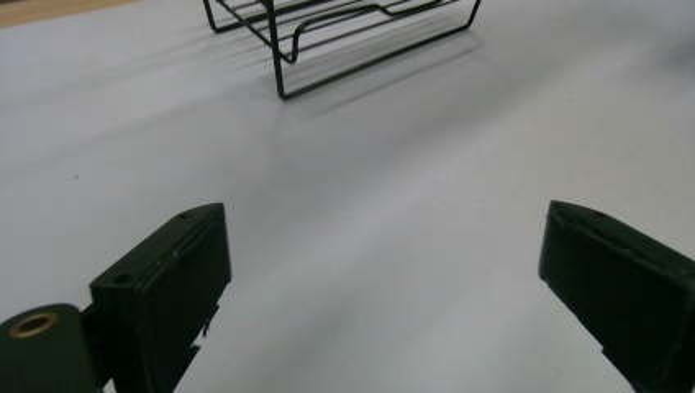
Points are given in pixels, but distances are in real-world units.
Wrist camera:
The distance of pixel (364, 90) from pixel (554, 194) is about 14.0 centimetres.
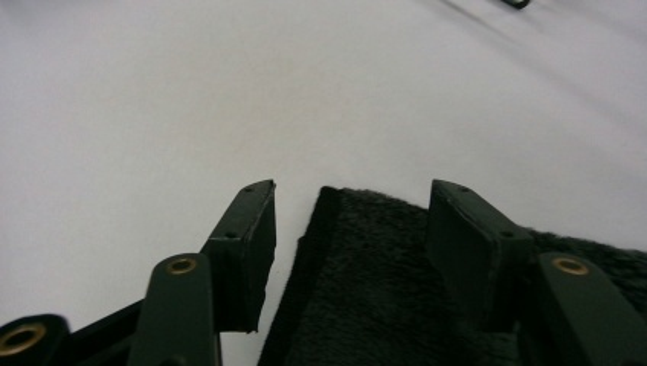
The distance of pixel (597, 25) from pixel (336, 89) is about 16.0 centimetres.
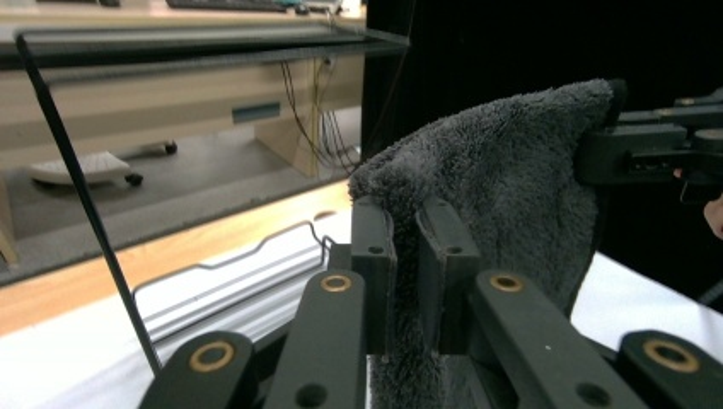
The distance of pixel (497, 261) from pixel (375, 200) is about 8.3 centimetres.
